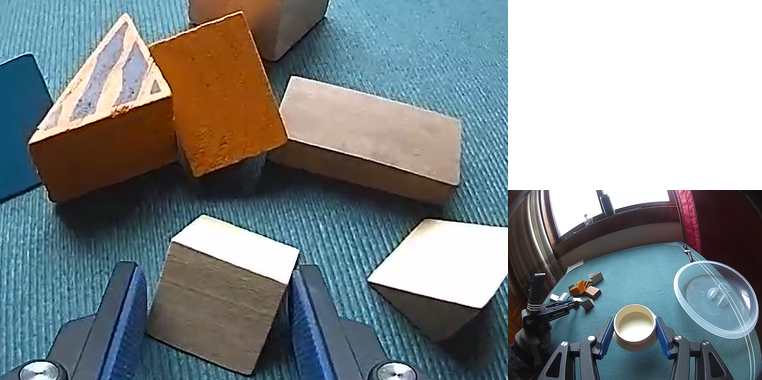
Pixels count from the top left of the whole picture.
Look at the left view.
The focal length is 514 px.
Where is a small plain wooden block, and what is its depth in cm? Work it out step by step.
Position in the image: (223, 302)
Edge pixels: (161, 272), (276, 315)
Size in pixels = √((276 − 161)² + (315 − 272)²) = 123 px
Real size ≈ 3.0 cm
Depth = focal length × real size ÷ size in pixels = 514 × 3.0 ÷ 123 = 12.5 cm
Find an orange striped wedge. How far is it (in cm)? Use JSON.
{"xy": [103, 122], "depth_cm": 13.3}
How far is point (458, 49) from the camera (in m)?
0.20
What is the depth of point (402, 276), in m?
0.13
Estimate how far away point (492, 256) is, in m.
0.11
